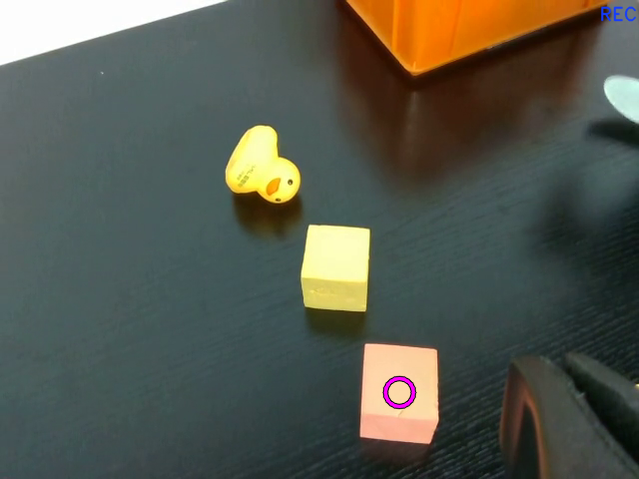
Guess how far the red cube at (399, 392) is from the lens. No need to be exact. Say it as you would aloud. Twelve inches
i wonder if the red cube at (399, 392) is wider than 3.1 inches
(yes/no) No
